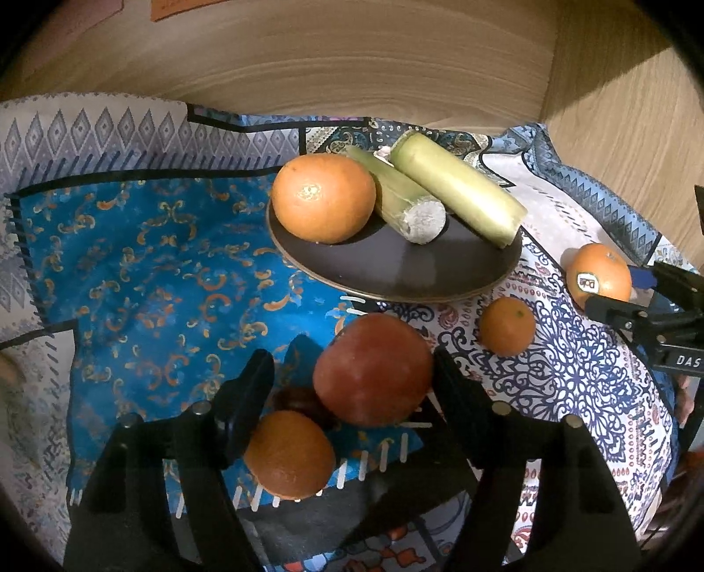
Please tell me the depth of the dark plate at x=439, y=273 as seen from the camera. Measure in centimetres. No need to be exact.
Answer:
Roughly 16 centimetres from the viewpoint.
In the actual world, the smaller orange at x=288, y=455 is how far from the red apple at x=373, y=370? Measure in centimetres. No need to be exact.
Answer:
About 4 centimetres apart.
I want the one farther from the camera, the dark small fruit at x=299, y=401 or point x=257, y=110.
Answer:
Point x=257, y=110 lies farther out.
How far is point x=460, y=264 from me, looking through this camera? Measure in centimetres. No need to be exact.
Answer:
It's roughly 17 centimetres from the lens.
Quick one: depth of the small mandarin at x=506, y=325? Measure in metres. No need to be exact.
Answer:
The small mandarin at x=506, y=325 sits about 0.12 metres away.
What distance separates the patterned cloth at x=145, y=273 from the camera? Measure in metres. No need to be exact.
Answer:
About 0.16 metres from the camera.
